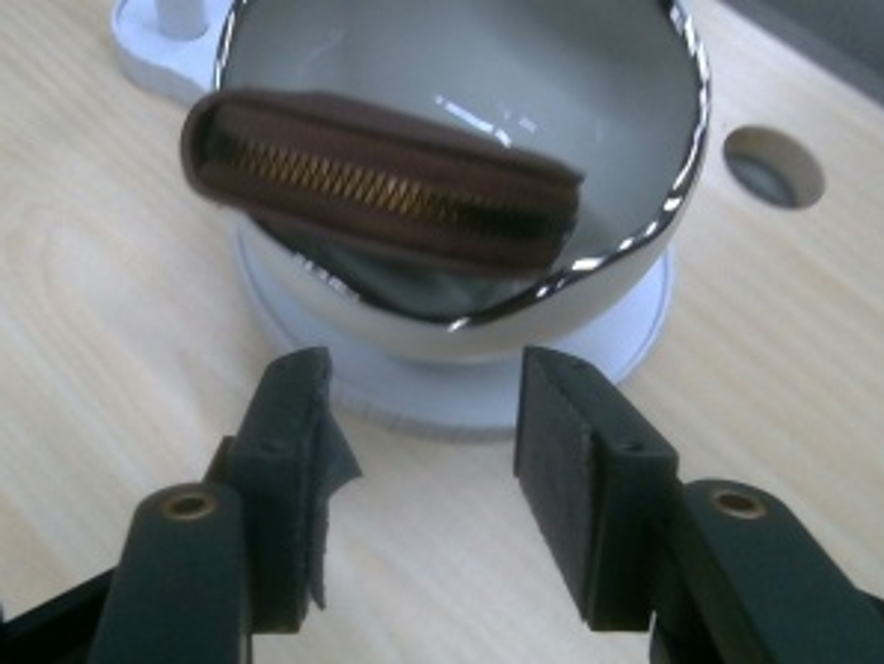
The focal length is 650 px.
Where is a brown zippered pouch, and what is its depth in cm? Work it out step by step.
Location: (339, 170)
Edges: (186, 130), (568, 229)
Size in pixels = √((568 - 186)² + (229 - 130)²) = 395 px
Physical size ≈ 8.6 cm
Depth = focal length × physical size / size in pixels = 650 × 8.6 / 395 = 14.2 cm
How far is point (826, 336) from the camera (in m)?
0.262
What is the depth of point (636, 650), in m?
0.201
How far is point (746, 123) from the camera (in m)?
0.310
